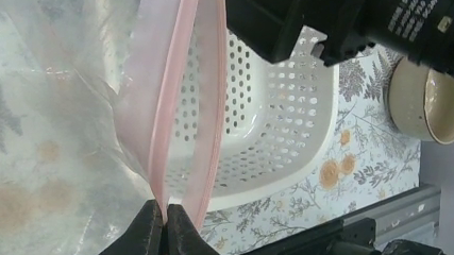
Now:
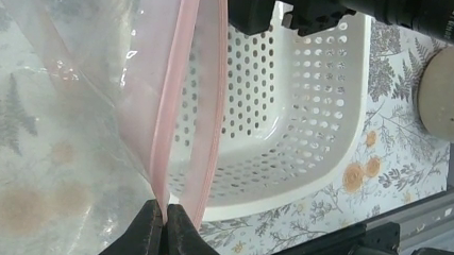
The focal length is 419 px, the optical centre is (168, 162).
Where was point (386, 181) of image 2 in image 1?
[361, 178]
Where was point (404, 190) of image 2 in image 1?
[378, 187]
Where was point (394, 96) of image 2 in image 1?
[366, 96]
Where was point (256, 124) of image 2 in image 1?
[235, 123]
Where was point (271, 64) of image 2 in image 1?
[248, 65]
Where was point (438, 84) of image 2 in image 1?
[406, 84]
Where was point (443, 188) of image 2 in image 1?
[416, 184]
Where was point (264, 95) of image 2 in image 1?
[241, 95]
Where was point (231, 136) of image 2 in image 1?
hidden
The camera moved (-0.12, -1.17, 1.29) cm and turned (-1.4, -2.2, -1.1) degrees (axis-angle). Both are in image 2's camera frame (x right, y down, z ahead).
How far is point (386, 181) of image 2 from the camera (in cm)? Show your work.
In image 1: (361, 178)
Lens distortion: small
Corrected for the turn = (361, 178) rotated by (1.4, 2.2, 1.1) degrees = (380, 172)
Disparity in y = 172 − 181 = -9 px, too small to triangulate
Depth ≈ 56.9 cm
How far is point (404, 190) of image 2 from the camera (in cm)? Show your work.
In image 1: (378, 187)
Lens distortion: small
Corrected for the turn = (378, 187) rotated by (1.4, 2.2, 1.1) degrees = (398, 181)
Disparity in y = 181 − 190 = -9 px, too small to triangulate
Depth ≈ 59.6 cm
